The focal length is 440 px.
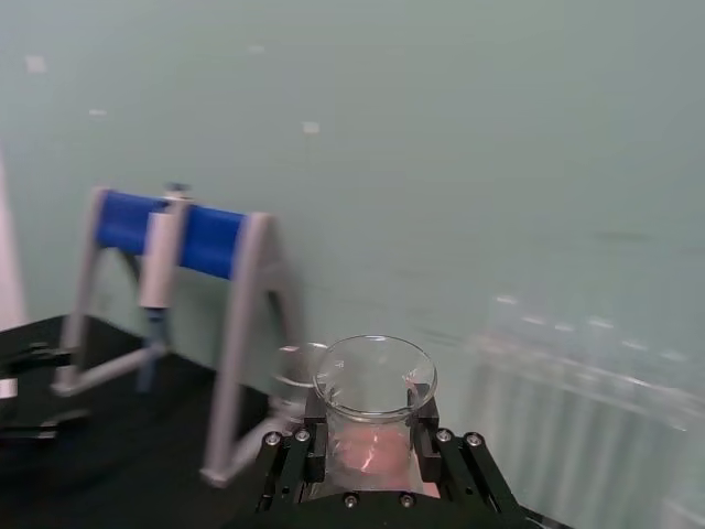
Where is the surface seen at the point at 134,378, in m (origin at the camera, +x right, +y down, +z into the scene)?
(-0.310, 0.164, 0.622)

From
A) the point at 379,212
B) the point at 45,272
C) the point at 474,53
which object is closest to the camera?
the point at 474,53

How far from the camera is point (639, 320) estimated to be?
345 millimetres

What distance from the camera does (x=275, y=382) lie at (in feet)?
1.426

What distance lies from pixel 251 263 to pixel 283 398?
0.139 metres

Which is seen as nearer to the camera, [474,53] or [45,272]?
[474,53]

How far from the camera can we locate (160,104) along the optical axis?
0.600m

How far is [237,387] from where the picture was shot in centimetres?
43.2

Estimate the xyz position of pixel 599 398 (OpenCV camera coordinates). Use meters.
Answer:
(0.215, 0.115, 0.370)

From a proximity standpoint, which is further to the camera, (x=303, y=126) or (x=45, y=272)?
(x=45, y=272)

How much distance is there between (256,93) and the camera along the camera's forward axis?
0.506m

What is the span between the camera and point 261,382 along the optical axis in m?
0.607

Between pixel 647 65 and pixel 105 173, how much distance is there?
2.403 ft

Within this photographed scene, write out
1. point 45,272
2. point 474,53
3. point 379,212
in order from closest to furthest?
point 474,53, point 379,212, point 45,272

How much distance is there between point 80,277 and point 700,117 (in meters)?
0.657

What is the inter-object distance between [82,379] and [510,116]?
0.616 metres

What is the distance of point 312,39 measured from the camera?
0.451 meters

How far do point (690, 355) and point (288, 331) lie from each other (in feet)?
1.221

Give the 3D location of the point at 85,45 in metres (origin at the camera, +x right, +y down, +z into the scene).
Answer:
(-0.407, -0.337, 0.661)

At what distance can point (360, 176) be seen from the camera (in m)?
0.455

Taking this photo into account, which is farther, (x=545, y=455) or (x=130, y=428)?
(x=130, y=428)

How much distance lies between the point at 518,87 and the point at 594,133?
7.1 cm

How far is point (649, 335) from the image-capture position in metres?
0.343
